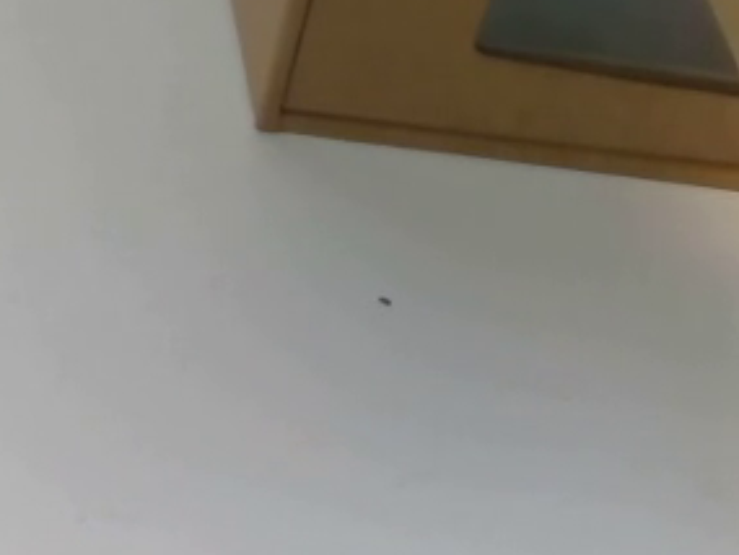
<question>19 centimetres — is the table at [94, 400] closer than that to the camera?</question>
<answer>no</answer>
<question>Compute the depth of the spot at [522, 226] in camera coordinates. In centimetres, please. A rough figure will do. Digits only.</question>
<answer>40</answer>
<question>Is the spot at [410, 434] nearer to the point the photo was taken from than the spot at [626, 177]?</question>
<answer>yes</answer>
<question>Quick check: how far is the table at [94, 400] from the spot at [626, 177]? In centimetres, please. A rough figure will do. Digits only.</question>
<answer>19</answer>
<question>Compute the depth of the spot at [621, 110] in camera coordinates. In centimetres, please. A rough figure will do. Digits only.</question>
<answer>45</answer>
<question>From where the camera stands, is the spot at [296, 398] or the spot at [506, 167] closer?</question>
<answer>spot at [296, 398]</answer>
